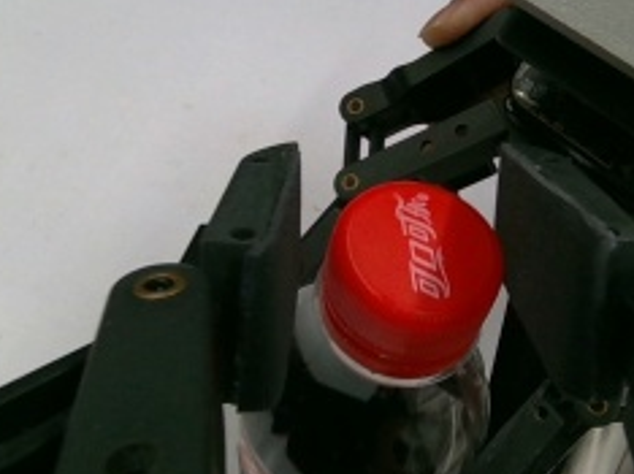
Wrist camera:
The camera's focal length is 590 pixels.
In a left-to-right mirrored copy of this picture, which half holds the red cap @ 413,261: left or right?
left

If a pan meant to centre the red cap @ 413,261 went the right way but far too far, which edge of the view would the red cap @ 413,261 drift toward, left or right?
left

